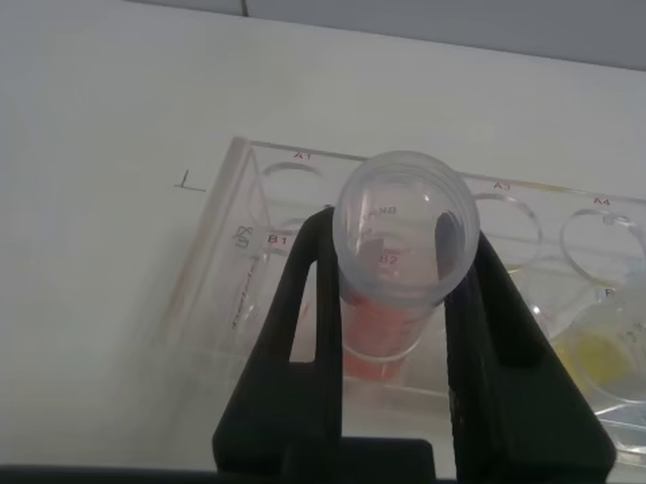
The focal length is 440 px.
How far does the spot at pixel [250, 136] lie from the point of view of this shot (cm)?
26.0

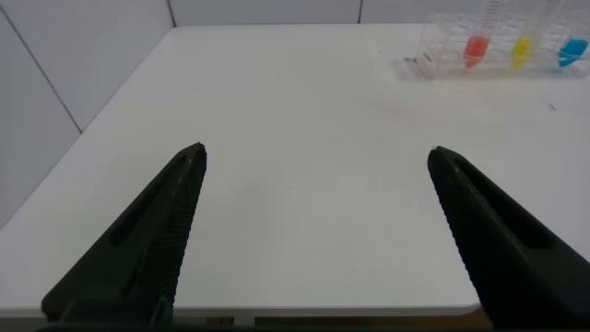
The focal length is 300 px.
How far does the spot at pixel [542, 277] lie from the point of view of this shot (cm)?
6.4

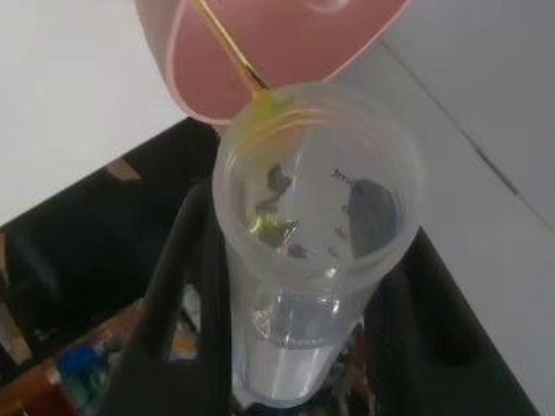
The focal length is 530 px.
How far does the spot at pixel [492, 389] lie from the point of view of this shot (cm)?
7.4

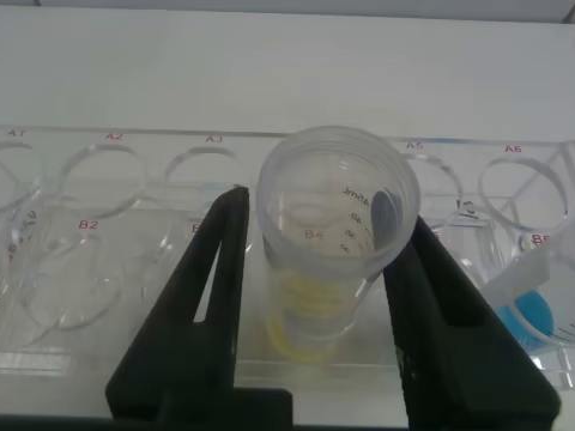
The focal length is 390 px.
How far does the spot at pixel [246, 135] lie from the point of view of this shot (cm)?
22.9

